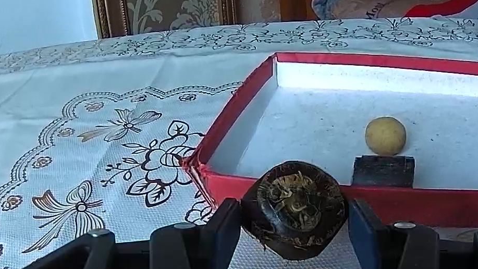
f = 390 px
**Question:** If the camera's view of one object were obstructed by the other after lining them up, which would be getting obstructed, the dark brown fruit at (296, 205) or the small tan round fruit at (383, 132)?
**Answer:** The small tan round fruit

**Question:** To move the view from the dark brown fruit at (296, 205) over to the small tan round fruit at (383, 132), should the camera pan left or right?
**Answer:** Right

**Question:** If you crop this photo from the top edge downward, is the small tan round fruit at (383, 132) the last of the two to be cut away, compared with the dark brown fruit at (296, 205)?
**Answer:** No

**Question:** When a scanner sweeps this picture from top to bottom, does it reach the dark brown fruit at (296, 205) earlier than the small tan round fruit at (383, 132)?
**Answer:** No

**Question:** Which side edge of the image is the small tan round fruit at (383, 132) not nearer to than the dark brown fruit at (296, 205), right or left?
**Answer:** Left

